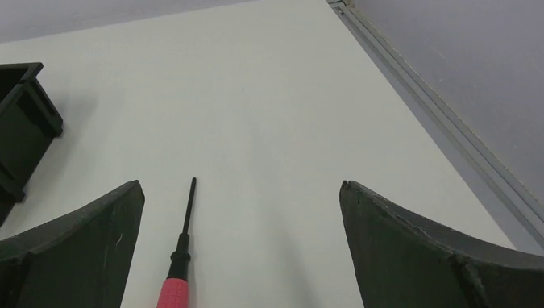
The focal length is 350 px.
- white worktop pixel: (267, 99)
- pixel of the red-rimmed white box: not in frame
